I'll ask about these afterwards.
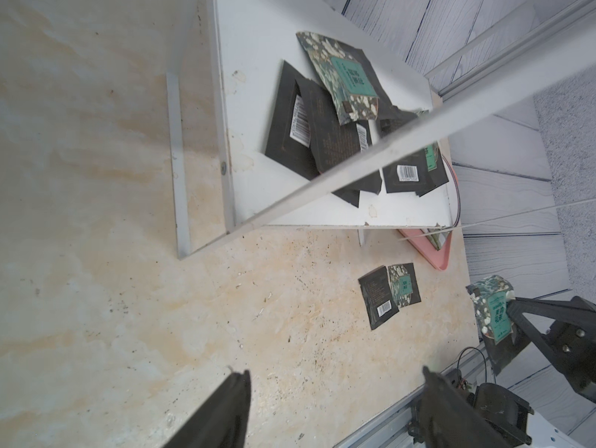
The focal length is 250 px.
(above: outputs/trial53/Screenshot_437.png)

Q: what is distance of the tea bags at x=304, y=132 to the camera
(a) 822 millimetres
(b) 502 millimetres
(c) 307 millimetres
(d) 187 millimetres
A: d
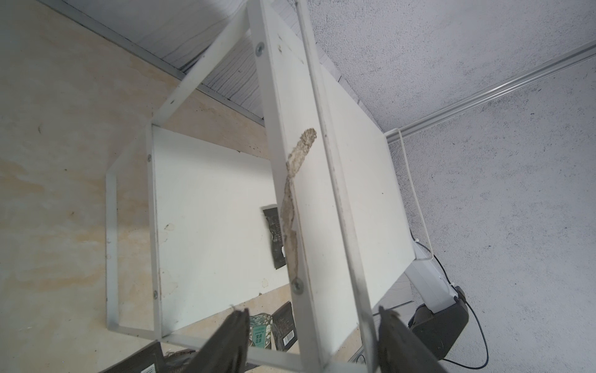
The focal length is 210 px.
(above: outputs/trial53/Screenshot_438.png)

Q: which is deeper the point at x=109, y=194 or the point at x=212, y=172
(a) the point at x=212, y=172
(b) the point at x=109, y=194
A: b
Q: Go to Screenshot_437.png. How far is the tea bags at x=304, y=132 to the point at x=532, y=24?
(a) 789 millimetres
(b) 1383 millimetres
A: a
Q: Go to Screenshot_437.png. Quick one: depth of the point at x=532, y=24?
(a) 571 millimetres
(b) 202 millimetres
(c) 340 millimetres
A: a
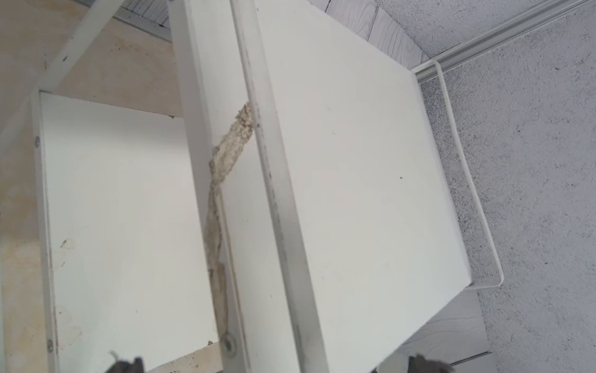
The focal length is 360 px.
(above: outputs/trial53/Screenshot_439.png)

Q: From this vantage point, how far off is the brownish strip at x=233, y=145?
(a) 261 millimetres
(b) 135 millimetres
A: b
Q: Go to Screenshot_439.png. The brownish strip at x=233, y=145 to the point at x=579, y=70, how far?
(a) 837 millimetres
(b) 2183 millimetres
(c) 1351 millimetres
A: a
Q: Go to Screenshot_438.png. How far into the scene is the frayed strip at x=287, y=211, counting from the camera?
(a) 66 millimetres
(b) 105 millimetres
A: b
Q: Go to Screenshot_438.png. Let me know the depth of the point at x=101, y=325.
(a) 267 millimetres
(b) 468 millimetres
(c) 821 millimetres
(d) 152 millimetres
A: a
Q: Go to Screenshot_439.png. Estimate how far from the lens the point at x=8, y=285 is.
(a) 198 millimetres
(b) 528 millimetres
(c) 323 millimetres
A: c
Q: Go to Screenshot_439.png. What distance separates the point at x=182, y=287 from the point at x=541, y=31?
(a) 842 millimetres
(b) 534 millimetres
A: a
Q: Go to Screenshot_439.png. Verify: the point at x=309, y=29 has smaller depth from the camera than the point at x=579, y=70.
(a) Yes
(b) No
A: a
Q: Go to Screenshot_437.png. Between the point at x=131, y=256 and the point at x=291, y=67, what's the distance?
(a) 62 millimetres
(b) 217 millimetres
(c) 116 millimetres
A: b
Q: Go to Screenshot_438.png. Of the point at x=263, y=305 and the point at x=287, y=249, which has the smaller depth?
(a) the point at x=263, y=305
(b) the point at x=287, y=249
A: b
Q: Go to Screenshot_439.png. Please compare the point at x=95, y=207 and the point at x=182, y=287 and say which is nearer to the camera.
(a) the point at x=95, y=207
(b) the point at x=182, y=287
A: a
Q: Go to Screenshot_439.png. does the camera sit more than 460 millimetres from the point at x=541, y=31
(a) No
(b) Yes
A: b
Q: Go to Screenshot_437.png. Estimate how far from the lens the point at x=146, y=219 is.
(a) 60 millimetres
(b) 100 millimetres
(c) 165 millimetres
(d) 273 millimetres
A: d
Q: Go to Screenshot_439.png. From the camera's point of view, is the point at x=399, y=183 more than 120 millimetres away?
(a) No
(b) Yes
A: b
